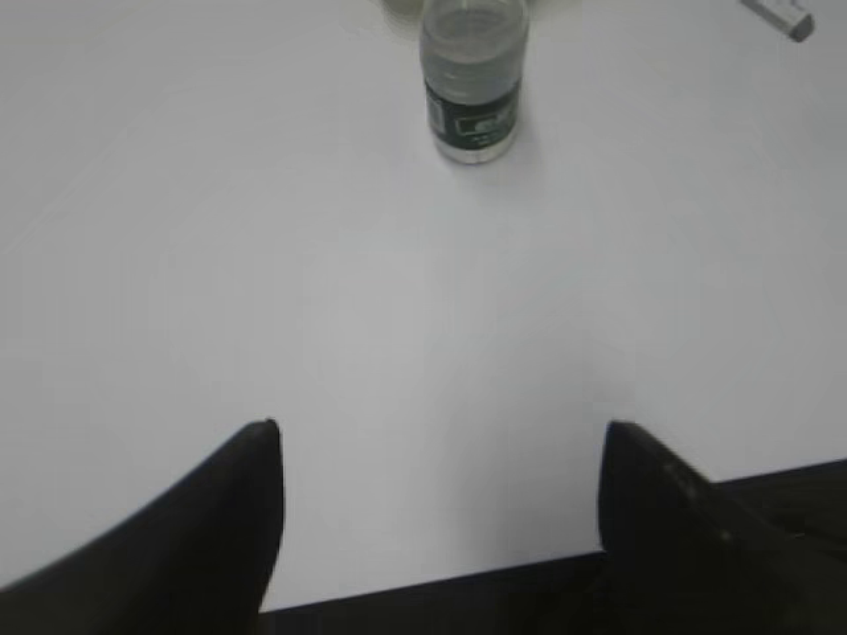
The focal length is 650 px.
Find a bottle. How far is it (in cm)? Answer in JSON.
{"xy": [471, 39], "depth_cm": 32.9}
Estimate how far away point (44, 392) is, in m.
0.42
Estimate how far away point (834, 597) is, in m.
0.07
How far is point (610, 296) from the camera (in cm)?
40.4
